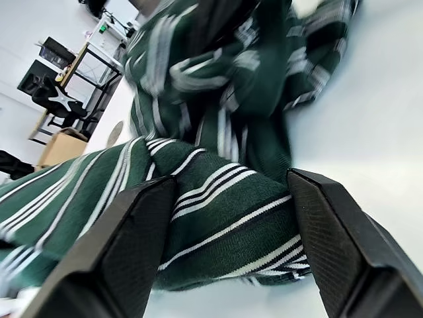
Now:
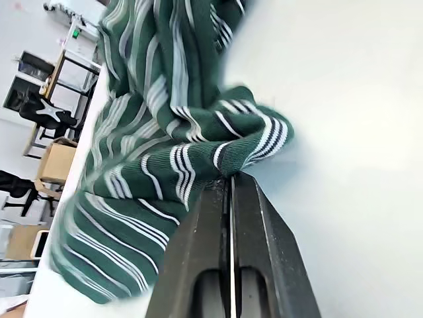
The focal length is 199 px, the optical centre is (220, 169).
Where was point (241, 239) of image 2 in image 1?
on the gripper
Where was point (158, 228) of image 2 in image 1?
out of view
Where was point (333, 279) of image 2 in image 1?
out of view
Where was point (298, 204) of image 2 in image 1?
out of view
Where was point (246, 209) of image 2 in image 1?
on the gripper
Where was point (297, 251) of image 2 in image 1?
on the gripper
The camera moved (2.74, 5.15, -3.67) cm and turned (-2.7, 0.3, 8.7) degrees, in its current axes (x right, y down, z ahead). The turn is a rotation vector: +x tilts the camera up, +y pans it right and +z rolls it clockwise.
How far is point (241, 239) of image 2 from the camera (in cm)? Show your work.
Same point in image 1: it moves with the camera, so can't triangulate
Estimated depth ≈ 5.7 cm
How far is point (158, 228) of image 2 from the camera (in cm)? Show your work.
Same point in image 1: out of view, so can't triangulate
Estimated depth ≈ 13.2 cm
